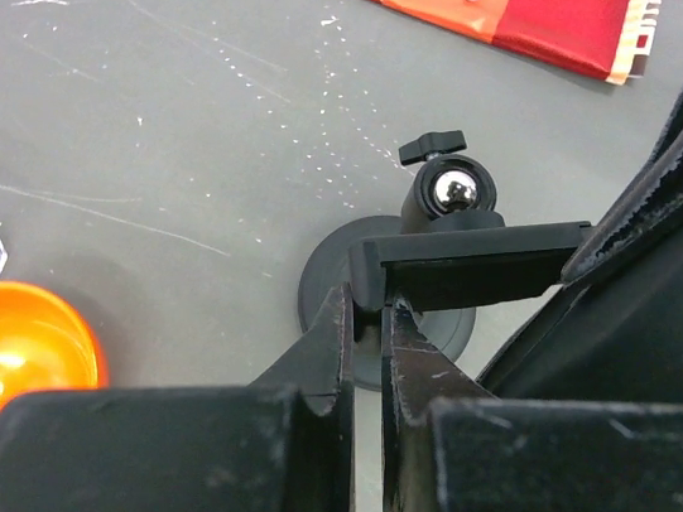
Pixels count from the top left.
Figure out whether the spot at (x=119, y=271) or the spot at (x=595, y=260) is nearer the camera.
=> spot at (x=595, y=260)
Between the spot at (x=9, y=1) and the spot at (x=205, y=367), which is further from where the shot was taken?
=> spot at (x=9, y=1)
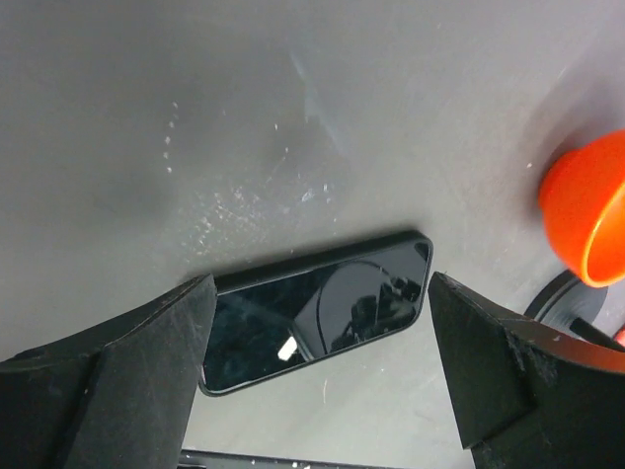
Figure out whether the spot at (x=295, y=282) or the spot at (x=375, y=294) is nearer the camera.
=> spot at (x=295, y=282)
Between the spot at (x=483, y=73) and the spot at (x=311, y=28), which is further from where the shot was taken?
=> spot at (x=483, y=73)
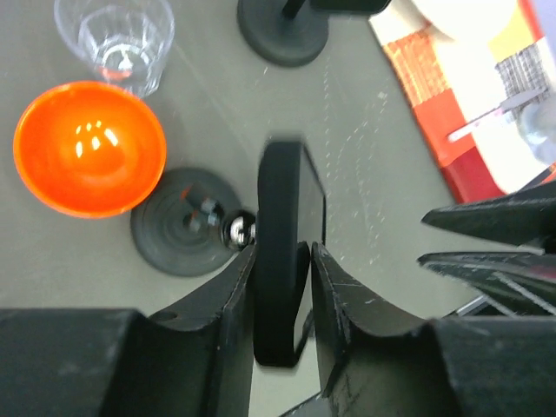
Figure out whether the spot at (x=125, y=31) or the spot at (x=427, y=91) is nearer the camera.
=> spot at (x=125, y=31)
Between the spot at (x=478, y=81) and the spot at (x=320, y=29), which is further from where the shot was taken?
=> spot at (x=478, y=81)
